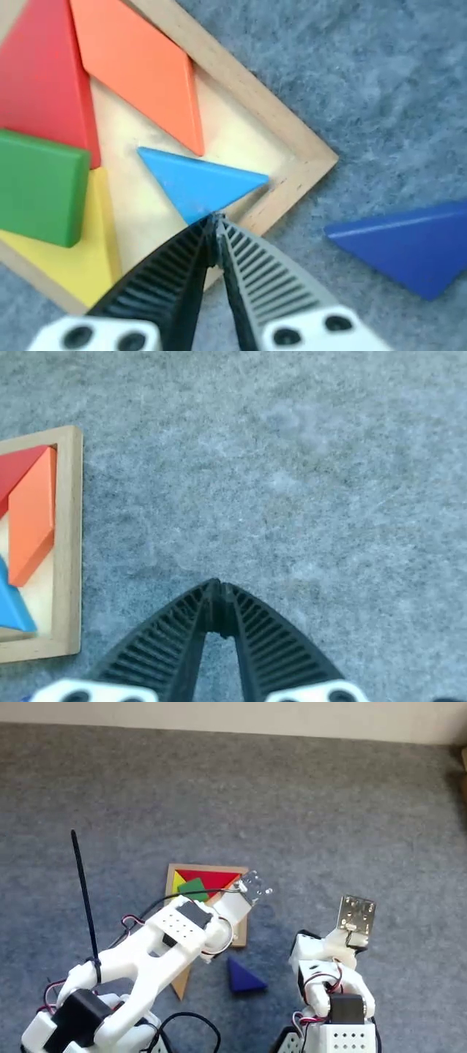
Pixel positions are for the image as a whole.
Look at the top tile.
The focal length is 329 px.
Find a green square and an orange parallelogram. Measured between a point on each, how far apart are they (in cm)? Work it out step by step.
Green square: at (40, 183), depth ≈ 11.1 cm
Orange parallelogram: at (139, 73), depth ≈ 10.7 cm
Offset across the image ≈ 4.9 cm
Depth offset = 11.1 − 10.7 = 0.4 cm
Distance = √(offset across the image² + depth offset²) = √(4.9² + 0.4²) = 4.9 cm
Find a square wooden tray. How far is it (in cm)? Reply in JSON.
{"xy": [293, 146], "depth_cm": 11.1}
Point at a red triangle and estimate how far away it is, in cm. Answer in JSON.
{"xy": [40, 73], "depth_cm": 11.0}
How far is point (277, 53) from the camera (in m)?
0.11
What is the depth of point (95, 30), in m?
0.10
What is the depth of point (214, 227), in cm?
11.9
